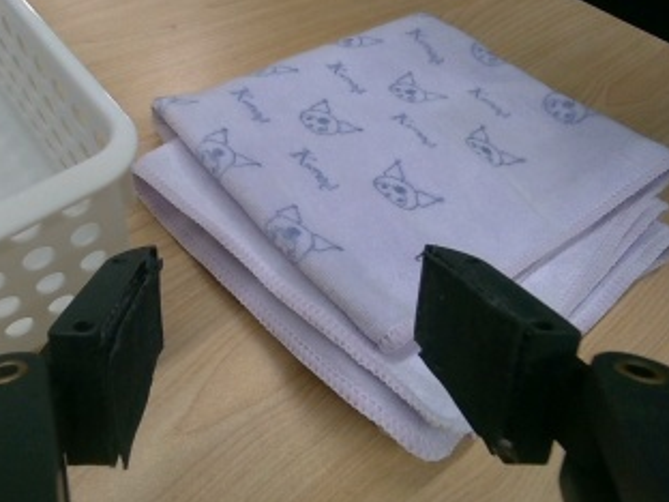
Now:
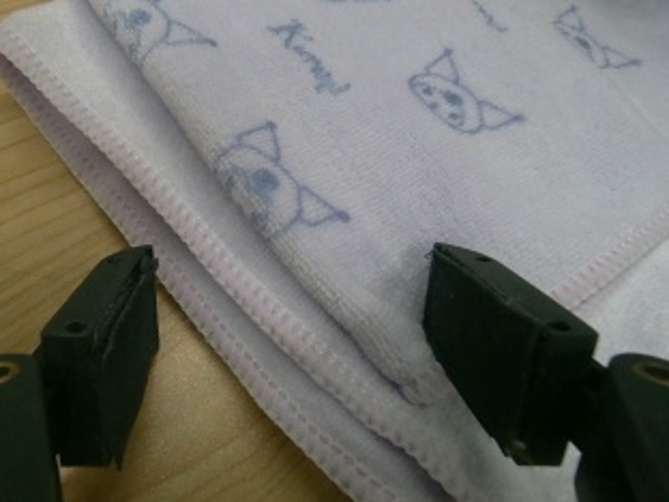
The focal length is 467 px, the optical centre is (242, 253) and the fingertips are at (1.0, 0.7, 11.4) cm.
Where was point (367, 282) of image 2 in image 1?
[355, 281]
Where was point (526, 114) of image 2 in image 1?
[445, 197]
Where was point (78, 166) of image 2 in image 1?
[182, 238]
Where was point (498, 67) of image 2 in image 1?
[428, 169]
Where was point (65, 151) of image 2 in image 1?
[173, 230]
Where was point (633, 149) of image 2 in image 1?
[513, 211]
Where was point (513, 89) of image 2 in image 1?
[437, 182]
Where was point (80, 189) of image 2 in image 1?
[183, 251]
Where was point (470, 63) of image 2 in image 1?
[411, 167]
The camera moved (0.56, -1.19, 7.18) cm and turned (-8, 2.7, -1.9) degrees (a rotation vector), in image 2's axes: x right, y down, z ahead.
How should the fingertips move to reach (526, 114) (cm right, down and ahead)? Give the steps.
In image 1: (445, 197)
Lens distortion: small
Without the rotation = (445, 197) rotated by (8, -2.7, 1.9) degrees = (427, 138)
Parallax in x = 427 − 526 = -99 px
Pixels from centre = 427 − 242 = 185 px
Depth = (focal length × move right − pixels from centre × move ahead) / parallax = (467 × 0.56 − 185 × 7.18) / (-99) = (261.52 − 1328.3) / (-99) = -1066.78 / (-99) = 10.8 cm
Right of the camera = (x − centre x) × depth / focal length = (526 − 242) × 10.8 / 467 = 6.6 cm
Down from the camera = (y − centre y) × depth / focal length = (114 − 253) × 10.8 / 467 = -3.2 cm
Offset = (right, down, depth) − fingertips = (6.6, -3.2, 10.8) − (1.0, 0.7, 11.4) = (5.6, -3.9, -0.6) cm
Would closing now pinch that exact spot? no
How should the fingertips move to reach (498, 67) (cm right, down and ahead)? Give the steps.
In image 1: (428, 169)
Lens distortion: small
Without the rotation = (428, 169) rotated by (8, -2.7, 1.9) degrees = (413, 108)
Parallax in x = 413 − 498 = -85 px
Pixels from centre = 413 − 242 = 171 px
Depth = (focal length × move right − pixels from centre × move ahead) / parallax = (467 × 0.56 − 171 × 7.18) / (-85) = (261.52 − 1227.78) / (-85) = -966.26 / (-85) = 11.4 cm
Right of the camera = (x − centre x) × depth / focal length = (498 − 242) × 11.4 / 467 = 6.2 cm
Down from the camera = (y − centre y) × depth / focal length = (67 − 253) × 11.4 / 467 = -4.5 cm
Offset = (right, down, depth) − fingertips = (6.2, -4.5, 11.4) − (1.0, 0.7, 11.4) = (5.2, -5.2, 0.0) cm
Would closing now pinch that exact spot? no
